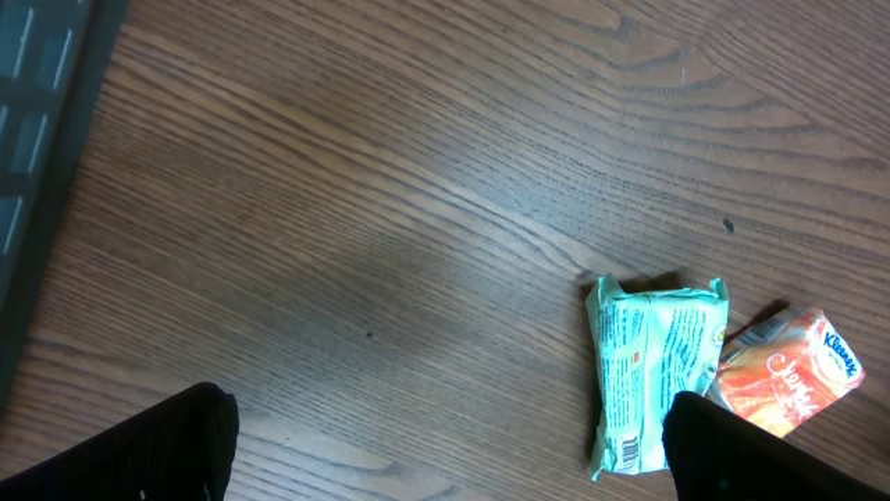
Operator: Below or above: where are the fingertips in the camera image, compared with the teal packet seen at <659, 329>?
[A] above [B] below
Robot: B
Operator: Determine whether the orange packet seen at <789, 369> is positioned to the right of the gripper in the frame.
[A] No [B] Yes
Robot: B
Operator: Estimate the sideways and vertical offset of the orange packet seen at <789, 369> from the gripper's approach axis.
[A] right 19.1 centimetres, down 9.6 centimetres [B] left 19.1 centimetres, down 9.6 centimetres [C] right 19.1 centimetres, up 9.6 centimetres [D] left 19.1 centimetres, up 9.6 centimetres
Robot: A
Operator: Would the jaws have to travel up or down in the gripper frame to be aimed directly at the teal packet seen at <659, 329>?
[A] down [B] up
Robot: A
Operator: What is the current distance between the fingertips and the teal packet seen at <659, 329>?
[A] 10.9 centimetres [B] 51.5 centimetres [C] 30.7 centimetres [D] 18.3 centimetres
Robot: D
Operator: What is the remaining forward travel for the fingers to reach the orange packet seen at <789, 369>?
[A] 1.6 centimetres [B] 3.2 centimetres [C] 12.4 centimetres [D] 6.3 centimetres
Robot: C
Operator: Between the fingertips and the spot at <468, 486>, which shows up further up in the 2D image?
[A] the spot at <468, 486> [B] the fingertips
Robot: B
